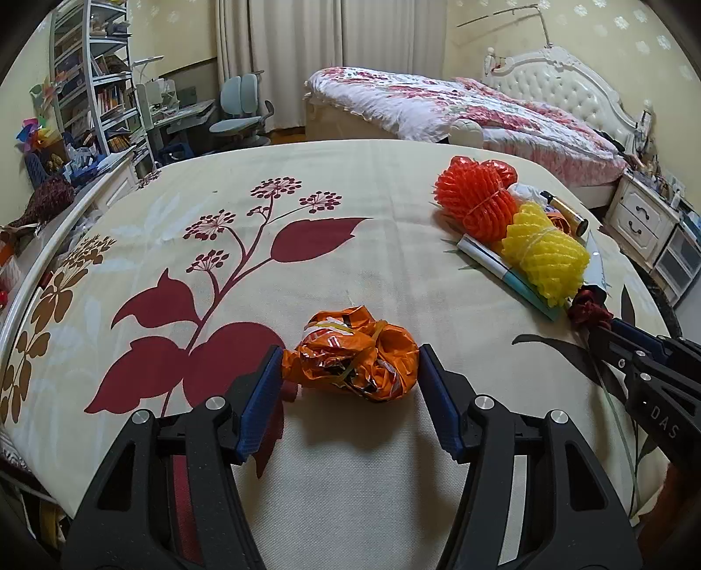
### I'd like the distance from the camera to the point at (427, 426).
Roughly 0.110 m

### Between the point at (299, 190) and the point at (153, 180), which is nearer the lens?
The point at (299, 190)

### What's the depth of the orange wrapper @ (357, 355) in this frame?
Roughly 0.099 m

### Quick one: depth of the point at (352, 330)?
Roughly 0.107 m

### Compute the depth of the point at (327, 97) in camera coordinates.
Roughly 1.214 m

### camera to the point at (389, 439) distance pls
Roughly 0.107 m

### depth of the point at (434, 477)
Roughly 0.093 m

